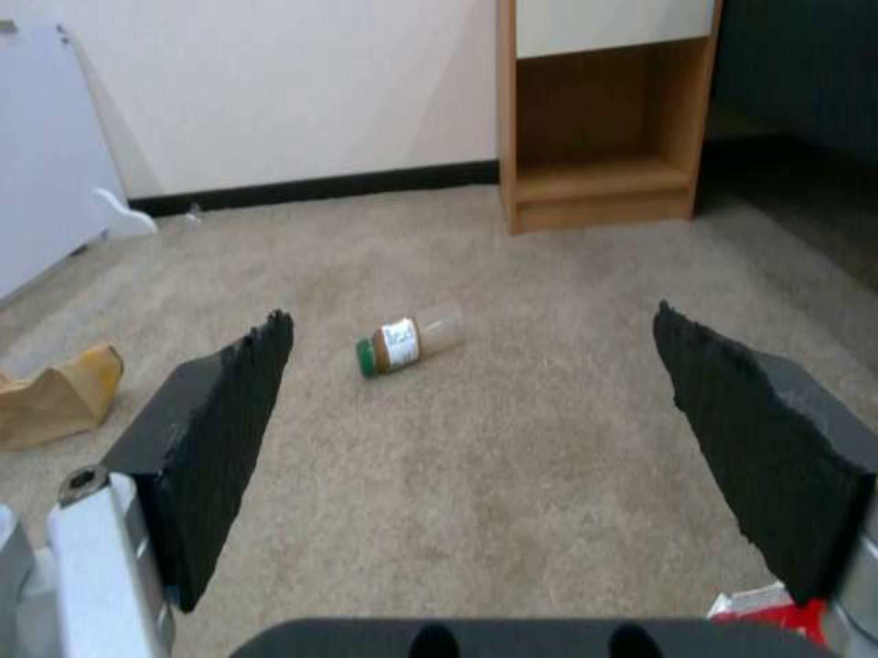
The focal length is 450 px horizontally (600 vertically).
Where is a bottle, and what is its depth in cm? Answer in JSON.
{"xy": [412, 339], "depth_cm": 65.4}
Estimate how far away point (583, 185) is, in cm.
96.6
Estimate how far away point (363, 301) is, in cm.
84.2
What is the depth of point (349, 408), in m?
0.624
